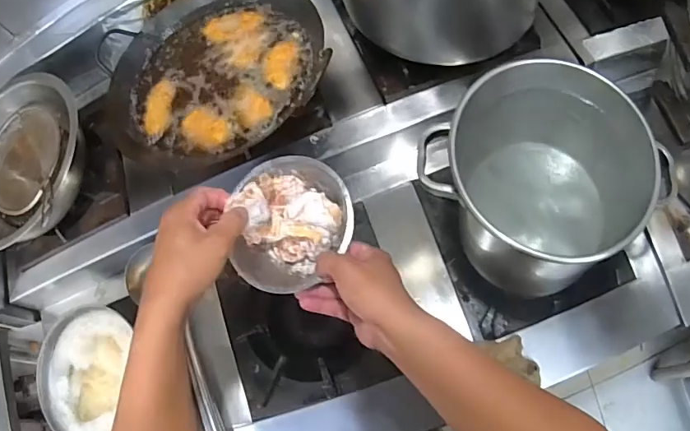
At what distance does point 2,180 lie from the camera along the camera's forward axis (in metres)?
0.84

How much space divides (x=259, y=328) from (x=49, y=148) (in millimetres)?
523

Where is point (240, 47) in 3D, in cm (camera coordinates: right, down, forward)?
(-17.5, -29.2, 82.9)

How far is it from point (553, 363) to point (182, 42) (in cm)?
84.3

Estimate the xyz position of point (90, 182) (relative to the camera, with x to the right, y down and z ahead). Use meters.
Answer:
(-0.537, -0.078, 0.979)

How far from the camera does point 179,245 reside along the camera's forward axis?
45.5 centimetres

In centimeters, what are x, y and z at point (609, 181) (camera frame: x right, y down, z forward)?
(36.5, -5.3, 63.0)

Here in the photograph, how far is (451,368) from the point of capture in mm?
425

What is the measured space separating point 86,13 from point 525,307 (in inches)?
39.03

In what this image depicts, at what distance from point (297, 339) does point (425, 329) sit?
1.462 feet

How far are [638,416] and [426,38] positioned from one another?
48.22 inches

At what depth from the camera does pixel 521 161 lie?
76.5cm

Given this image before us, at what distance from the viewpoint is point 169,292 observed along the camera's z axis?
0.43m

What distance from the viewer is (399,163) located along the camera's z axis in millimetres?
900

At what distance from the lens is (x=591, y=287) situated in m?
0.76

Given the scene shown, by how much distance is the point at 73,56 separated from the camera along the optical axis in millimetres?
905

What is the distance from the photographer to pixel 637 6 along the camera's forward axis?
787mm
